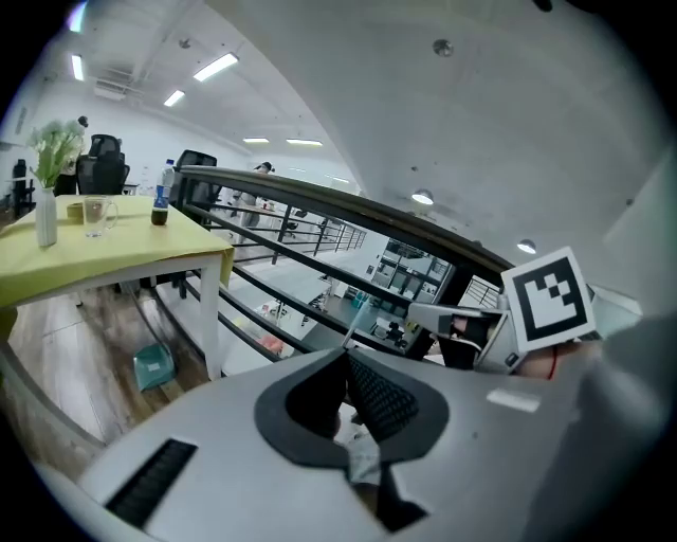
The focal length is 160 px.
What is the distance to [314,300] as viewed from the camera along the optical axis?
4499 millimetres

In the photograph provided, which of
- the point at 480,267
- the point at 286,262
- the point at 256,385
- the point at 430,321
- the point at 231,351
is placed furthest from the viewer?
the point at 286,262

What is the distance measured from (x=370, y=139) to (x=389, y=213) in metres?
3.04

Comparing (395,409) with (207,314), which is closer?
(395,409)

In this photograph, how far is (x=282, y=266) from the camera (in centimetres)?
226.0

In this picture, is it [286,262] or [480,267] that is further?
[286,262]

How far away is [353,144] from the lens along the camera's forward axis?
2.33 meters

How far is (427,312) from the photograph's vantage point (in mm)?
168

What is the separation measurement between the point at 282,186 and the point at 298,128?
15.493ft

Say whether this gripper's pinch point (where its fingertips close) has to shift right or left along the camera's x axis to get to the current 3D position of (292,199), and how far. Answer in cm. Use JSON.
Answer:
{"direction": "left", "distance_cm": 16.9}

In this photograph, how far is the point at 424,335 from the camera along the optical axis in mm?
449

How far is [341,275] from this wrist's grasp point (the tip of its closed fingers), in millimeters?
385

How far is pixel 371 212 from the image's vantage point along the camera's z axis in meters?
0.42

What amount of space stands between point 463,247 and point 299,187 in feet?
1.68

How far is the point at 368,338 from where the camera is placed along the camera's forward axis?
0.51 meters

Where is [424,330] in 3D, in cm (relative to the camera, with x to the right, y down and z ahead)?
(25.9, 19.1, 44.8)

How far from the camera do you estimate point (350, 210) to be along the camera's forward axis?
43.4cm

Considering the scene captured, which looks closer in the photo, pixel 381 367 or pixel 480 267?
pixel 381 367

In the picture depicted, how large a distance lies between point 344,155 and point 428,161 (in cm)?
197.1

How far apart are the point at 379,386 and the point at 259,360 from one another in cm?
96.4

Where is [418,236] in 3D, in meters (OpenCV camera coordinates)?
(0.205, -0.088, 0.398)

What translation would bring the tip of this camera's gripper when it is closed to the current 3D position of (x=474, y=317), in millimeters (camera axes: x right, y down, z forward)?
(121, -7, 15)

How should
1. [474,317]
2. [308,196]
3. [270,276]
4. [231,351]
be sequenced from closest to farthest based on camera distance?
1. [474,317]
2. [308,196]
3. [231,351]
4. [270,276]

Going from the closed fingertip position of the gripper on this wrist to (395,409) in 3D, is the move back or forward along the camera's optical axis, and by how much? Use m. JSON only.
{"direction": "back", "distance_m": 0.049}

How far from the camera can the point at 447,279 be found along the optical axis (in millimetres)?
414

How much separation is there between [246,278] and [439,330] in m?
0.69

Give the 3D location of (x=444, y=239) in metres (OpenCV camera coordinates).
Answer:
(0.273, -0.079, 0.376)
